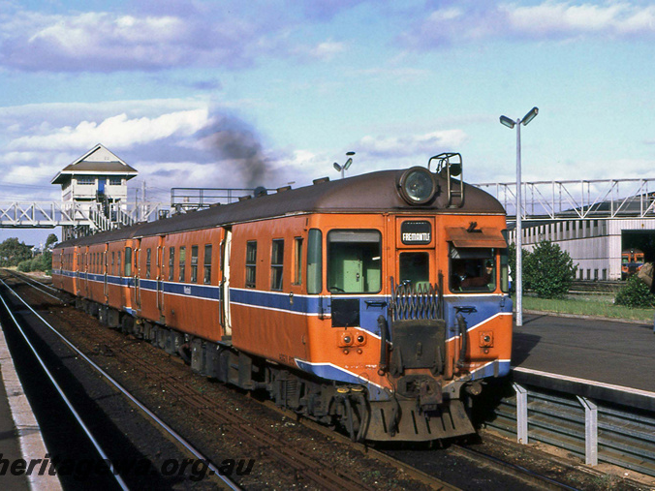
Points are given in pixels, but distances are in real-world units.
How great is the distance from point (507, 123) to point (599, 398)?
1349 centimetres

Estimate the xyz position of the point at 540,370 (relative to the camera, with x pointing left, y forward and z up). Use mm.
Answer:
(-2826, 10272, -1661)

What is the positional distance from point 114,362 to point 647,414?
12531 millimetres

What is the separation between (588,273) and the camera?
72.0 m

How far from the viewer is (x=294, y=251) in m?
9.47

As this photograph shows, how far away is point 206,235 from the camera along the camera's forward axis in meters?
13.4

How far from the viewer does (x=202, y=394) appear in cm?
1317

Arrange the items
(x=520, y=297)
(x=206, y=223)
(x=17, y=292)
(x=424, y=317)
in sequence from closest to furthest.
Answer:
(x=424, y=317) → (x=206, y=223) → (x=520, y=297) → (x=17, y=292)

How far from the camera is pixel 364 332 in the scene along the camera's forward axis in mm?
8910

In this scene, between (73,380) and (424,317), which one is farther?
(73,380)

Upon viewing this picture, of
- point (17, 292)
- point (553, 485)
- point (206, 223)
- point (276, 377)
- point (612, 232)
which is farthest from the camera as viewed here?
point (612, 232)

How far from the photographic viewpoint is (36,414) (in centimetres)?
1165

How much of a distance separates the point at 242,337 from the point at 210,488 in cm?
378

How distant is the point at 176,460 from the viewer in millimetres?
9003

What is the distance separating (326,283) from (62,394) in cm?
669

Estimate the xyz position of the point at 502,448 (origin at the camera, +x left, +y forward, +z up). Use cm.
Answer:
(-212, 938, -247)

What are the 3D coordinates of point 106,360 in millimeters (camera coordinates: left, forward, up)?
(5149, 17899, -2681)

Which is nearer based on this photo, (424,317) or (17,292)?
(424,317)

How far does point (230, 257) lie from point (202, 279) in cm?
157

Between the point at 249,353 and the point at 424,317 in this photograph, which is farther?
the point at 249,353

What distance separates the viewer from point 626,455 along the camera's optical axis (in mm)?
8345

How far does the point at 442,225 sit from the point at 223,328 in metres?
4.75

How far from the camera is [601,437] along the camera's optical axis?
8.67m
